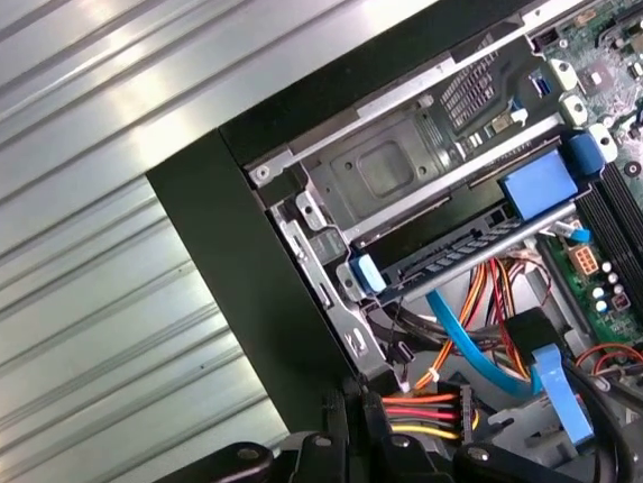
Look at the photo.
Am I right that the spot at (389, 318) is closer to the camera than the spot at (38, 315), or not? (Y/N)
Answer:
Y.
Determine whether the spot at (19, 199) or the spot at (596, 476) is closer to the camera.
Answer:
In the depth comparison of the spot at (19, 199) and the spot at (596, 476), the closer one is the spot at (596, 476).
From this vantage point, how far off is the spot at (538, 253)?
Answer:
From the viewpoint of this photo, the spot at (538, 253) is 33.3 cm away.
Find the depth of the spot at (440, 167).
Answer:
The range from the camera to the spot at (440, 167) is 33.8 cm.
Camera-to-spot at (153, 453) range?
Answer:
From the lens, the spot at (153, 453) is about 36.0 cm away.
